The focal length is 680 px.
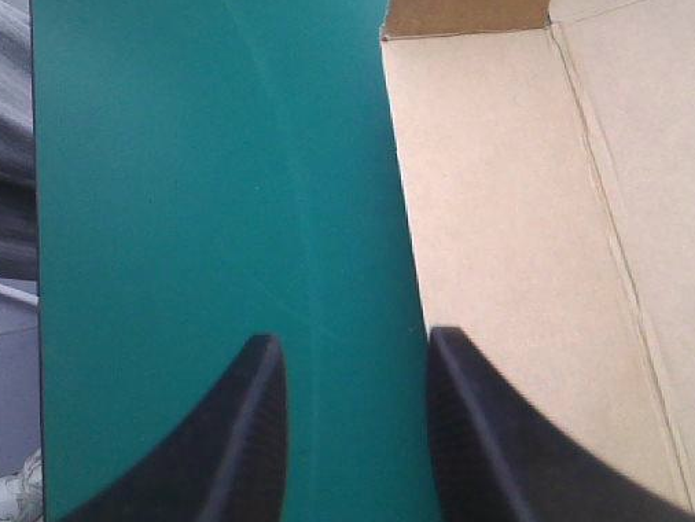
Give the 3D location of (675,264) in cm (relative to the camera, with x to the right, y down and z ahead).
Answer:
(15.2, 0.1, 32.0)

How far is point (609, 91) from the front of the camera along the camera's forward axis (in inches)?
13.80

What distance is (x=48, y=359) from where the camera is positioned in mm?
441

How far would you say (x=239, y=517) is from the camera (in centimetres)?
7.9

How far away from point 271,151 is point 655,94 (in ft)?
0.72

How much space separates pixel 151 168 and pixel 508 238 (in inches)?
9.57

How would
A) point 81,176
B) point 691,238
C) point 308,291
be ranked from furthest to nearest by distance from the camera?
1. point 81,176
2. point 308,291
3. point 691,238

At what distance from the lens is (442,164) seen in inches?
13.97

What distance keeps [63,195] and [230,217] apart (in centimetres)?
13.6

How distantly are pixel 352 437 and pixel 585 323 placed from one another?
0.13 m

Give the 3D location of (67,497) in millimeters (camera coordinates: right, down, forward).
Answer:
(-162, 137, 412)

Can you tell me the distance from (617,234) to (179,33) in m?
0.32

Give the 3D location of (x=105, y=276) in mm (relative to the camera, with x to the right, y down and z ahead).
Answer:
(-156, 10, 441)

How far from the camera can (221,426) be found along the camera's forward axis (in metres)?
0.09

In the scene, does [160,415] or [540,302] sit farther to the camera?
[160,415]

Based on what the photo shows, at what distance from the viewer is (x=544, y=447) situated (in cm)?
8.1

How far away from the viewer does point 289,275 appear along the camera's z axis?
394mm

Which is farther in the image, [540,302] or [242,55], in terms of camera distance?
[242,55]

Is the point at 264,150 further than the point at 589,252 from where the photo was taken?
Yes

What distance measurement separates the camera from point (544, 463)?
7.8 cm

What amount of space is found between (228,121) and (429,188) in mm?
157

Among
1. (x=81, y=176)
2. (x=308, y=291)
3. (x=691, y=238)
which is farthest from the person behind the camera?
(x=81, y=176)

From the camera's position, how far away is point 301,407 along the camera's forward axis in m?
0.37
